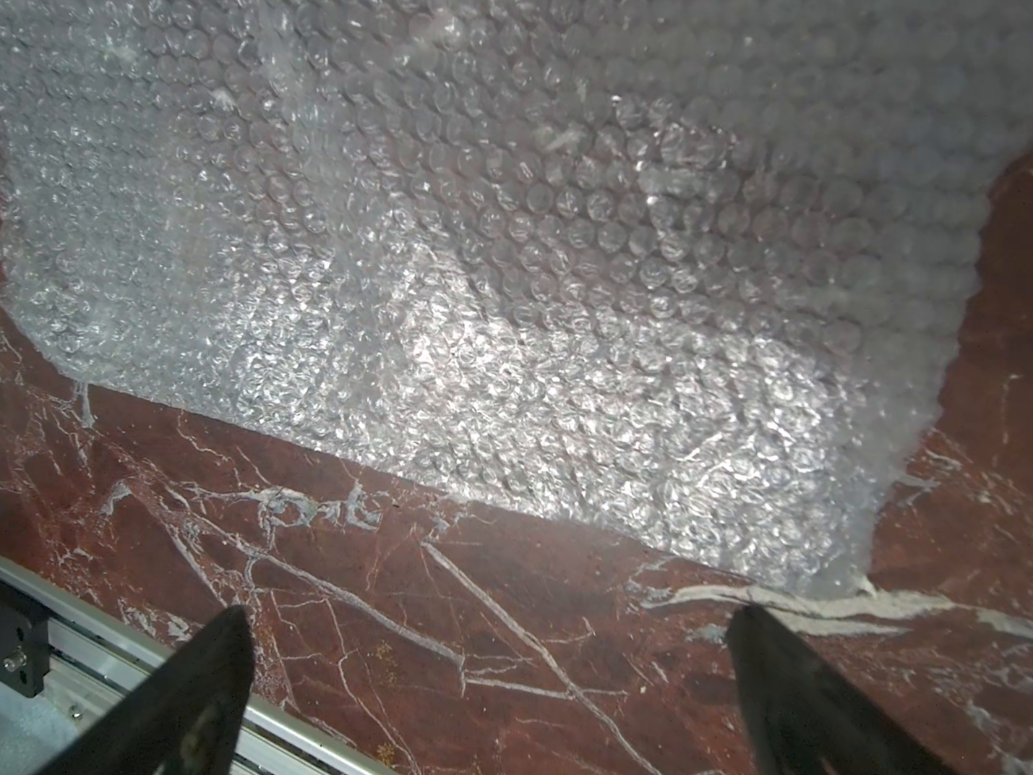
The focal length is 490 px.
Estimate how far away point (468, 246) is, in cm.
18.5
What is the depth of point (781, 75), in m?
0.147
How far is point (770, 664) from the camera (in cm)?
8.3
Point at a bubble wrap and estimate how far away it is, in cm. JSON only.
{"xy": [523, 213], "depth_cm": 17.8}
